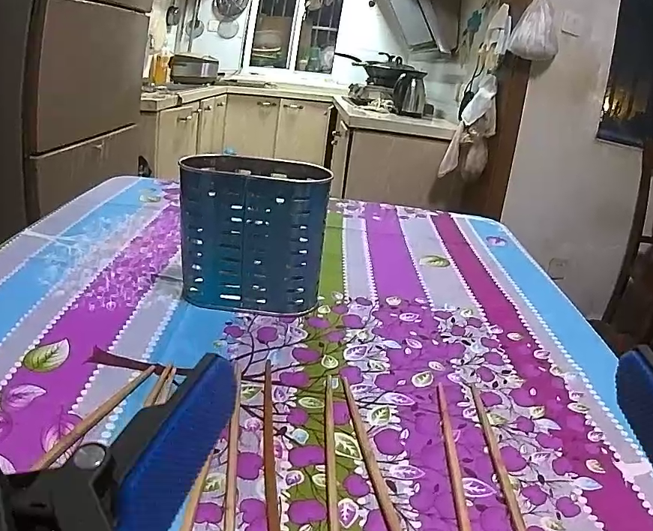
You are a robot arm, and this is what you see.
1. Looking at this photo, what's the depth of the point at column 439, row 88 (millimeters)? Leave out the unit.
2454
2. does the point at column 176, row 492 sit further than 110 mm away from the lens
No.
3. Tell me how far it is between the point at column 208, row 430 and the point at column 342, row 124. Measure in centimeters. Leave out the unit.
204.8
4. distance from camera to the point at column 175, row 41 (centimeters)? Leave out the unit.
310.0
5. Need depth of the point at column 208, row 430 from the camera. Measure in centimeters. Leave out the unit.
9.6
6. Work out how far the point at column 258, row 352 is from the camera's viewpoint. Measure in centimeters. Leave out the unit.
41.1
